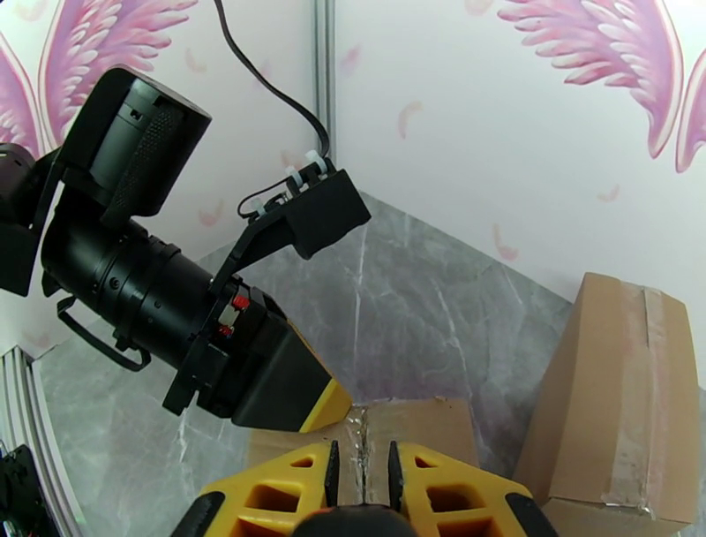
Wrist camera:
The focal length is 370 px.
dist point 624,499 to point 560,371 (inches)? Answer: 6.4in
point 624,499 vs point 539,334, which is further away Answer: point 539,334
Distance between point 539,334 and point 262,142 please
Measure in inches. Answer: 22.1in
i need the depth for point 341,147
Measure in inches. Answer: 28.9in
